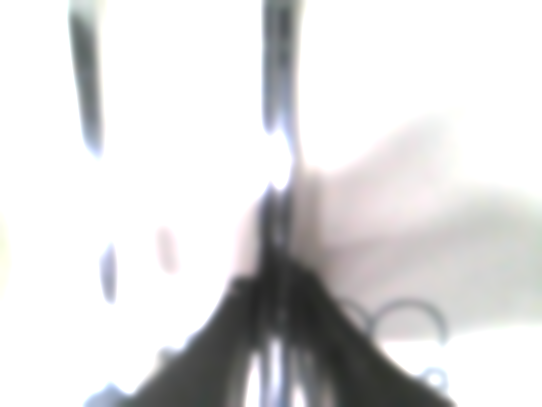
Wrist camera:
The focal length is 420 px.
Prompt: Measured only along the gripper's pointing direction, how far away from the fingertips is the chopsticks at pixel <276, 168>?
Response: To be level with the chopsticks at pixel <276, 168>, the gripper must still advance 1.3 centimetres.

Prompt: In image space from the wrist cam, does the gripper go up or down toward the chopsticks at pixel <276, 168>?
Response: In my own camera frame, to point at the chopsticks at pixel <276, 168> I have to go up.

